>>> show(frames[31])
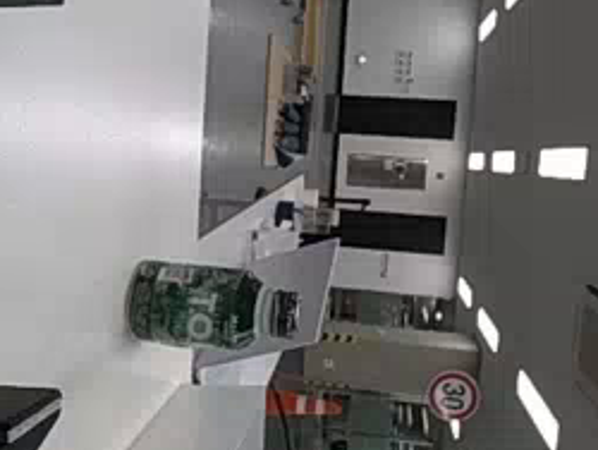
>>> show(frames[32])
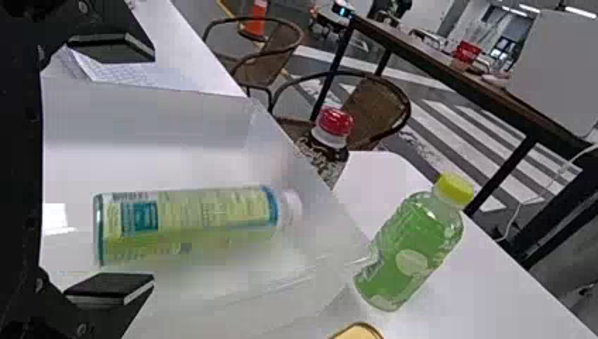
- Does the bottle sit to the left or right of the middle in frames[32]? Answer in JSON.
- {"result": "right"}
